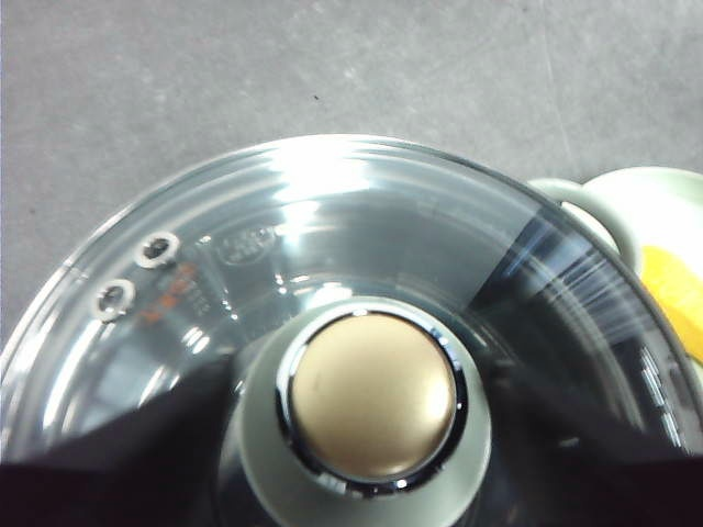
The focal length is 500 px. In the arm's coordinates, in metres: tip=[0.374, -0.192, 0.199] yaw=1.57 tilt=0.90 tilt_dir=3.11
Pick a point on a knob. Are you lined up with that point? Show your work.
Knob: at (374, 401)
Spot straight below the gripper: (359, 364)
Offset right in the image ≈ 0.001 m
Offset up in the image ≈ -0.023 m
Image right, in the arm's axes = (cos(yaw), sin(yaw)) = (cos(1.57), sin(1.57)) = (0.001, 1.000)
Image up, in the arm's axes = (-sin(yaw), cos(yaw)) = (-1.000, 0.001)
Move = offset right * image right + offset up * image up = 0.001 * (0.001, 1.000) + (-0.023) * (-1.000, 0.001) = (0.023, 0.001) m
Target = tip + move = (0.374, -0.192) + (0.023, 0.001) = (0.397, -0.191) m
Distance to move = sqrt(0.023^2 + 0.001^2) = 0.023 m
Lined up (within 0.02 m)? 0.023 >= 0.02, so no
